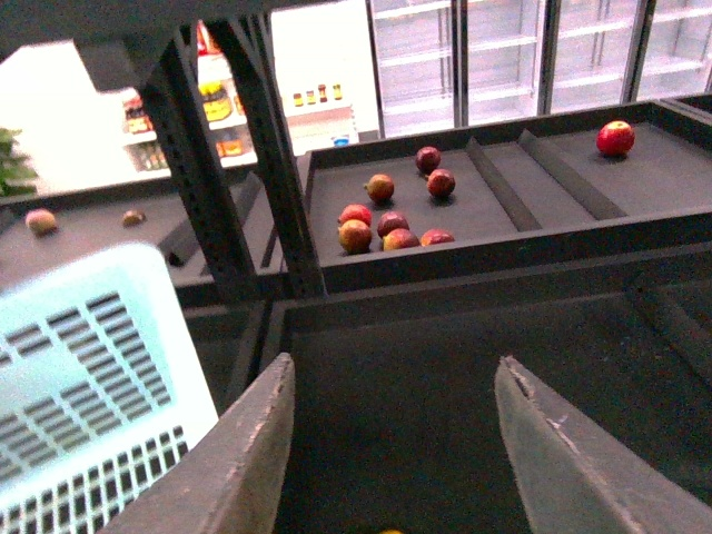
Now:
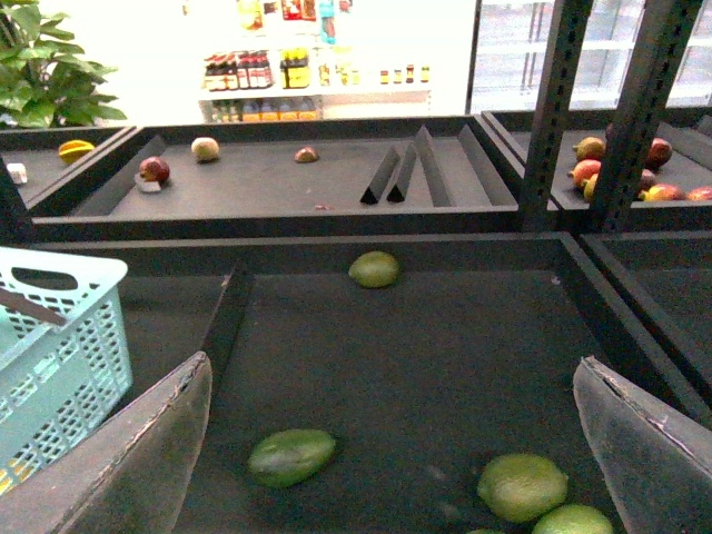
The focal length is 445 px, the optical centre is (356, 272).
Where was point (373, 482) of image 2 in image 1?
out of view
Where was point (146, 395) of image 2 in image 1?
on the gripper
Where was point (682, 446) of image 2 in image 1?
on the gripper
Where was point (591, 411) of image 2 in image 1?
on the gripper
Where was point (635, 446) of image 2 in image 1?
on the gripper
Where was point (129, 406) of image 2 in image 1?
on the gripper
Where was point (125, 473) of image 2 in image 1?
on the gripper
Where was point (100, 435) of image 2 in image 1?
on the gripper
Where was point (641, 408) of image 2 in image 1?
on the gripper
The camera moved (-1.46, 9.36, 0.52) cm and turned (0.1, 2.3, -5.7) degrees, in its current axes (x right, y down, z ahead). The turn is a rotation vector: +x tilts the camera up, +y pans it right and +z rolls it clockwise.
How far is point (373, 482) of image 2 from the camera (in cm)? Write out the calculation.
Match in image 1: out of view, so can't triangulate
Depth ≈ 50.1 cm
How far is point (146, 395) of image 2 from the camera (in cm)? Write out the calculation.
Match in image 1: it moves with the camera, so can't triangulate
Depth ≈ 8.1 cm
